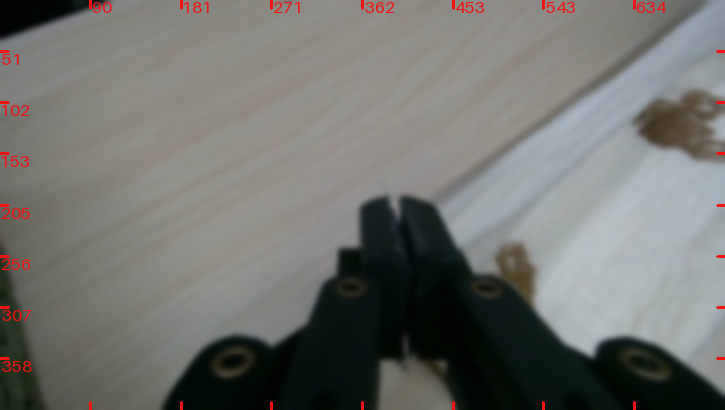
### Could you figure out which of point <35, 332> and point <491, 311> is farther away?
point <35, 332>

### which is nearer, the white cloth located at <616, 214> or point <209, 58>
white cloth located at <616, 214>

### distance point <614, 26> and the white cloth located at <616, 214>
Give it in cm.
17.2

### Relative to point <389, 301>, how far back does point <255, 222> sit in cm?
11.4

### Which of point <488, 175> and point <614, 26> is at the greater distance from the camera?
point <614, 26>

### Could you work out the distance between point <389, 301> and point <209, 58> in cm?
25.8

